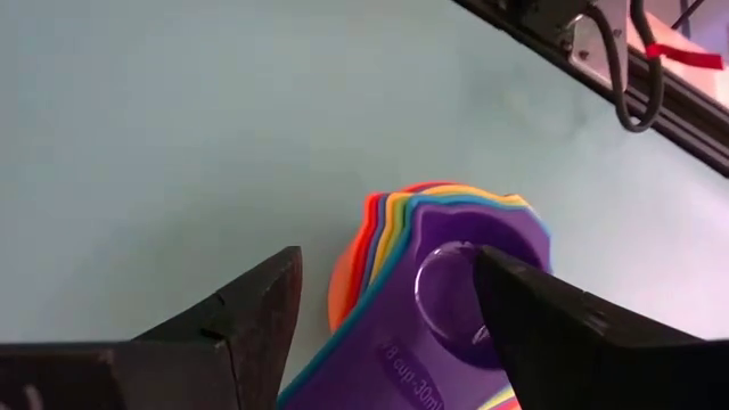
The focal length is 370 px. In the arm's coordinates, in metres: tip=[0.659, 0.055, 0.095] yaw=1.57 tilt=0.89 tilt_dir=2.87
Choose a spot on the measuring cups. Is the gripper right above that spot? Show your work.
Measuring cups: pixel (439, 284)
Where the gripper would land: (397, 267)
Offset right in the picture ≈ 0.016 m
Offset up in the picture ≈ -0.002 m
Picture right, in the arm's axes = (cos(yaw), sin(yaw)) = (cos(1.57), sin(1.57)) = (0.001, 1.000)
Picture up, in the arm's axes = (-sin(yaw), cos(yaw)) = (-1.000, 0.001)
Move = offset right × picture right + offset up × picture up = 0.016 × (0.001, 1.000) + (-0.002) × (-1.000, 0.001) = (0.002, 0.016) m
New position = tip + move = (0.659, 0.055) + (0.002, 0.016) = (0.661, 0.071) m
Distance to move = √(0.002² + 0.016²) = 0.016 m
Lined up (within 0.02 m)? 0.016 < 0.02, so yes
